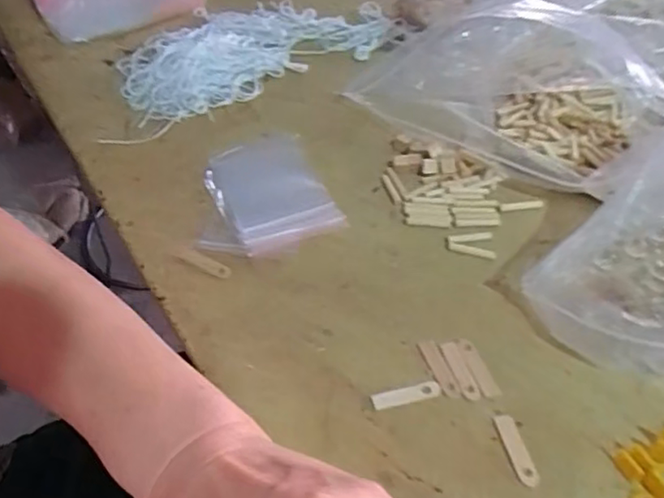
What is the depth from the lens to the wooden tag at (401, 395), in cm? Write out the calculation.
Edges: (371, 404), (440, 387)
True size across the line of sight ~ 4.0 cm
Apparent size = sqrt((440 - 371)**2 + (404 - 387)**2) = 71 px
Focal length ~ 640 px
Depth = focal length * true size / apparent size = 640 * 4.0 / 71 = 36.1 cm
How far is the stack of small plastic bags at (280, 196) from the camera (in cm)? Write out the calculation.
Edges: (208, 225), (345, 224)
True size across the line of sight ~ 10.1 cm
Apparent size = sqrt((345 - 208)**2 + (225 - 224)**2) = 137 px
Depth = focal length * true size / apparent size = 640 * 10.1 / 137 = 47.2 cm
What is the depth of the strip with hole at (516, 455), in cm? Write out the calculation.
Edges: (500, 414), (533, 488)
True size across the line of sight ~ 4.2 cm
Apparent size = sqrt((533 - 500)**2 + (488 - 414)**2) = 81 px
Depth = focal length * true size / apparent size = 640 * 4.2 / 81 = 33.2 cm
